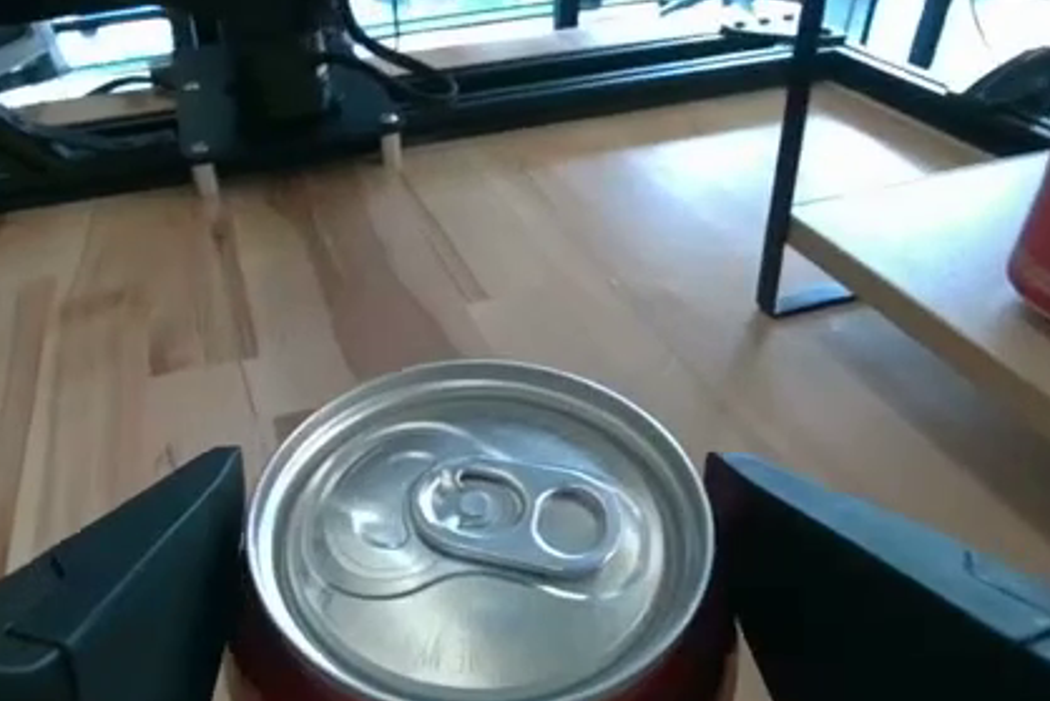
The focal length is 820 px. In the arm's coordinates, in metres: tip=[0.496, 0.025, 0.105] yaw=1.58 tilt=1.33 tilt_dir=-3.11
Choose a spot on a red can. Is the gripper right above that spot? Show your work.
Red can: pixel (478, 569)
Going straight down, the gripper lands at: (498, 487)
Error right in the image ~ -0.003 m
Error up in the image ~ -0.019 m
Image right, in the arm's axes = (cos(yaw), sin(yaw)) = (cos(1.58), sin(1.58)) = (-0.009, 1.000)
Image up, in the arm's axes = (-sin(yaw), cos(yaw)) = (-1.000, -0.009)
Move = error right * image right + error up * image up = -0.003 * (-0.009, 1.000) + (-0.019) * (-1.000, -0.009) = (0.019, -0.003) m
Target = tip + move = (0.496, 0.025) + (0.019, -0.003) = (0.515, 0.022) m
Length of the move = sqrt(0.019**2 + (-0.003)**2) = 0.019 m
Lined up (within 0.02 m)? 0.019 < 0.02, so yes
